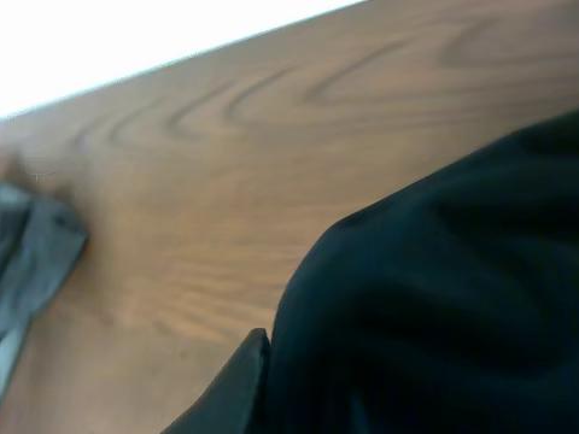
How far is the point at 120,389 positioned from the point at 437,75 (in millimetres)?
435

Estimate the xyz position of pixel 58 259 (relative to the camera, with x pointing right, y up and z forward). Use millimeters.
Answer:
(-291, -54, 502)

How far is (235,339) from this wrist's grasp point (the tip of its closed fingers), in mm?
279

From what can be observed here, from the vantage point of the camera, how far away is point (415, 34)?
0.354 m

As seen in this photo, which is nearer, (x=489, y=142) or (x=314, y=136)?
(x=489, y=142)

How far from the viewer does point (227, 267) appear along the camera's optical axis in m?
0.386

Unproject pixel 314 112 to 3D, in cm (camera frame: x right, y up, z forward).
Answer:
(2.5, 10.3, 38.6)

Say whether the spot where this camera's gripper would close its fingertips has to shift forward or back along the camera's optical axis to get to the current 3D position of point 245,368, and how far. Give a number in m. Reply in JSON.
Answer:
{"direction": "back", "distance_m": 0.023}

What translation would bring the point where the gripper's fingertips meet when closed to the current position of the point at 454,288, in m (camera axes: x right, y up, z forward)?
(0.090, -0.006, 0.122)

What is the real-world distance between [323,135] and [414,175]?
3.88 inches

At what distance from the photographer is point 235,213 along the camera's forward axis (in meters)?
0.399

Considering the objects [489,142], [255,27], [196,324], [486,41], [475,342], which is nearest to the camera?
[475,342]

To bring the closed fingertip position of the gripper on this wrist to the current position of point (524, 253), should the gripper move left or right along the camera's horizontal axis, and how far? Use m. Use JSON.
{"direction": "right", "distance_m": 0.136}

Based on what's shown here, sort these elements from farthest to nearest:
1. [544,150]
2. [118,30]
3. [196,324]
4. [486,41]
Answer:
[118,30] > [196,324] > [486,41] > [544,150]

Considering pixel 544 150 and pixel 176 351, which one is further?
pixel 176 351

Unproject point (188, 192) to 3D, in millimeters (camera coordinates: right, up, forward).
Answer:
(-112, 28, 442)

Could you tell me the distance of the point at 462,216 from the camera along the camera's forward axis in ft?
0.770

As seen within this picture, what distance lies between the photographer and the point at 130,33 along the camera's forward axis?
48.9 centimetres

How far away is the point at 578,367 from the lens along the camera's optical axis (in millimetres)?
210

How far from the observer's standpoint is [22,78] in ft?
2.057

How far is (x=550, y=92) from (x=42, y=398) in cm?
60.2

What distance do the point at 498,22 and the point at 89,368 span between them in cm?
53.2

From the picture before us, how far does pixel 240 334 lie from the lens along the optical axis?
1.171 ft

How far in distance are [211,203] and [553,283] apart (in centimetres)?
31.3

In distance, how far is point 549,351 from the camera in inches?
8.35

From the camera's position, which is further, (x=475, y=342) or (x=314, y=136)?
(x=314, y=136)

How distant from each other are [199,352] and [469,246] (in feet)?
0.868
